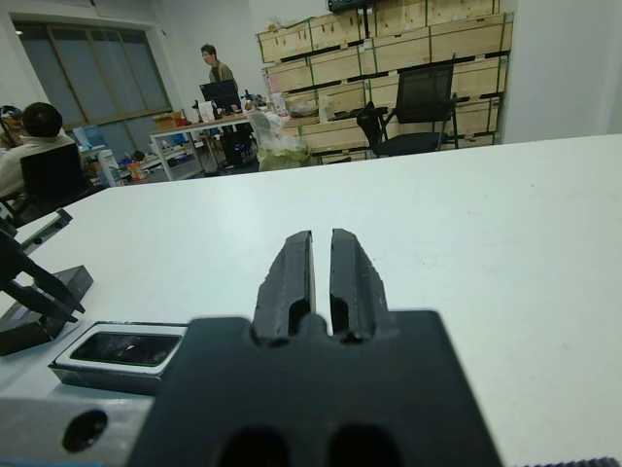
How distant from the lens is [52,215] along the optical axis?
0.698 metres

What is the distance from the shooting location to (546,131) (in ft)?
7.152

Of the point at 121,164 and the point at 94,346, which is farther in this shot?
the point at 121,164

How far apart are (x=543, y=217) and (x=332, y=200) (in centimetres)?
27.3

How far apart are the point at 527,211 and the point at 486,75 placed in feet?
8.215

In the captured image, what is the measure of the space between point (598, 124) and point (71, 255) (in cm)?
305.9

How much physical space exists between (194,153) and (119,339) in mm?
4248

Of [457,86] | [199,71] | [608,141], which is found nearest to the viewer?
[608,141]

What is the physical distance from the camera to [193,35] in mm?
4288

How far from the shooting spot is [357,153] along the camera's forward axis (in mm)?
2621

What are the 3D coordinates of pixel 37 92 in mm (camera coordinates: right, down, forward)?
(-3357, -1852, 3268)

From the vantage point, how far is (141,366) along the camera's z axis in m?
0.195

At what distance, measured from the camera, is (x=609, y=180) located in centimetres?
36.1

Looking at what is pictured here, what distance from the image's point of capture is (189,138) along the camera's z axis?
4.004 m

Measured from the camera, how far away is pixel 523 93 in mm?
2119

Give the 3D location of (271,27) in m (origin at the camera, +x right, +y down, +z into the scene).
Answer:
(-0.467, -2.085, 2.694)

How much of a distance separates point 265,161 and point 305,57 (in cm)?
111.3

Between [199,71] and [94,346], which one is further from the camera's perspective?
[199,71]

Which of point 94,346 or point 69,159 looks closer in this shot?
point 94,346

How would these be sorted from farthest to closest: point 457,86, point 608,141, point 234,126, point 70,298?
point 234,126 > point 457,86 > point 608,141 > point 70,298

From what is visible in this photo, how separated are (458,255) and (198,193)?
1.834 feet

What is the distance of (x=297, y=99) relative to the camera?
2.878 m

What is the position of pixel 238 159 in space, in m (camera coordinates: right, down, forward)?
(-1.121, -1.227, 3.907)
